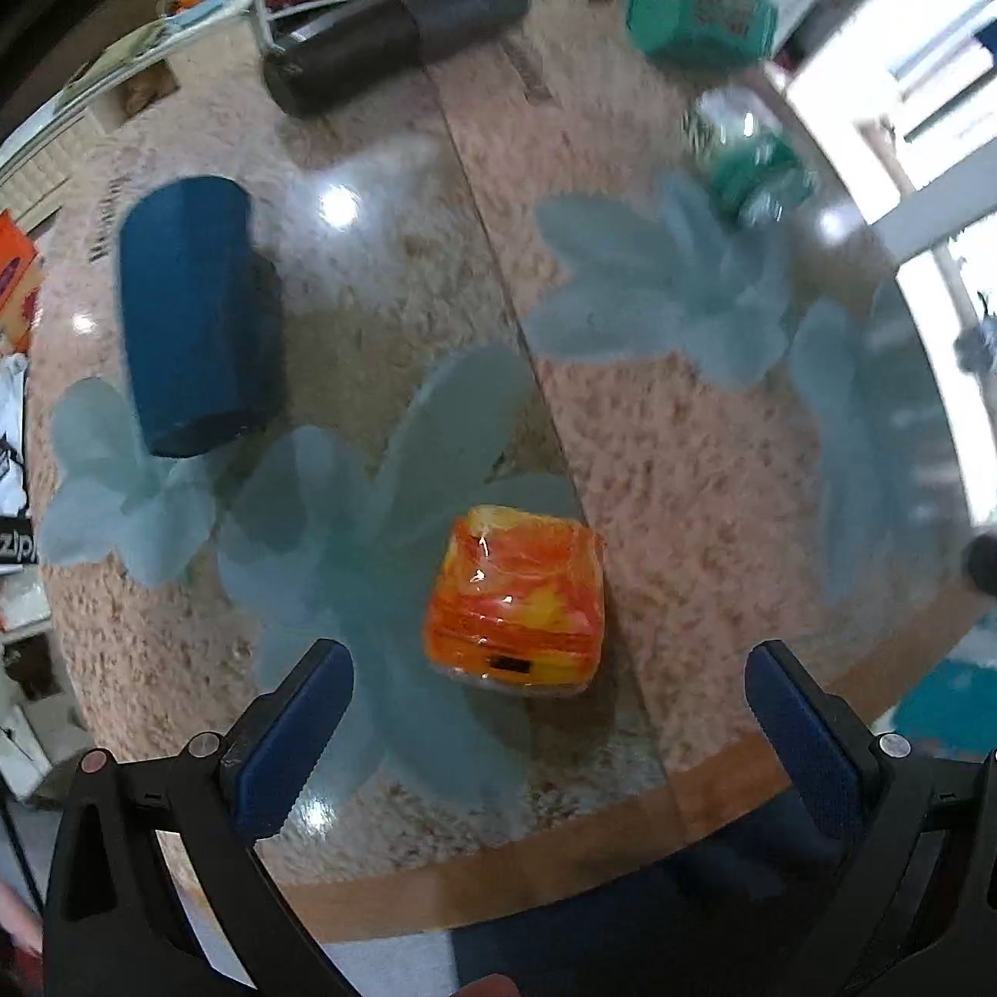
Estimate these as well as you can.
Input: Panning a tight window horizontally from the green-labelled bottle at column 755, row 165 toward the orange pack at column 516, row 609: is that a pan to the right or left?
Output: left
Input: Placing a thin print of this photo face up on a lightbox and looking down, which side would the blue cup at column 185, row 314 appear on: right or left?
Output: left
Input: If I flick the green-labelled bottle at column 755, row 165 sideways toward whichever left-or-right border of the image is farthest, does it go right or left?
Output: left
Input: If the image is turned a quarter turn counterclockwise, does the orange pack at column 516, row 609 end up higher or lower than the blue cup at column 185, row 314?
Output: higher
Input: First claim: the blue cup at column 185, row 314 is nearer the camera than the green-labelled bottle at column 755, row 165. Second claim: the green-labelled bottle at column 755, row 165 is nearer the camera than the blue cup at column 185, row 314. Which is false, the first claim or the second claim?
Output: the second claim
